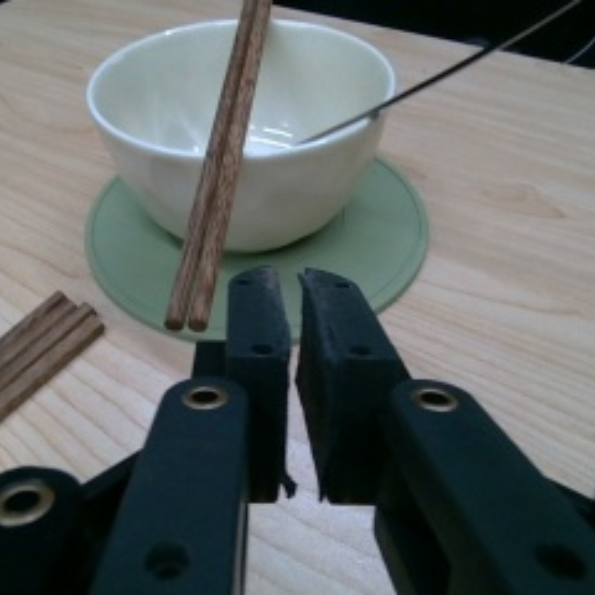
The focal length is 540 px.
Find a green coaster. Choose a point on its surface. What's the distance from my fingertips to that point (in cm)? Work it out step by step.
Where the fingertips would meet: pixel (287, 328), depth ~ 11.2 cm
Green coaster: pixel (370, 244), depth ~ 23.9 cm
Ahead = object depth - fingertip depth = 23.9 - 11.2 = 12.7 cm
Right of the fingertips ~ 4.7 cm
Down from the fingertips ~ -3.0 cm
Distance = sqrt(ahead**2 + right**2 + down**2) = sqrt(12.7**2 + 4.7**2 + (-3.0)**2) = 13.9 cm
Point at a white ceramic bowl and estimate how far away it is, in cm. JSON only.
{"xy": [328, 78], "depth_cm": 24.8}
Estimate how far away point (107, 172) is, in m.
0.297
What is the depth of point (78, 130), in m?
0.331
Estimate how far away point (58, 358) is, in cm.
20.1
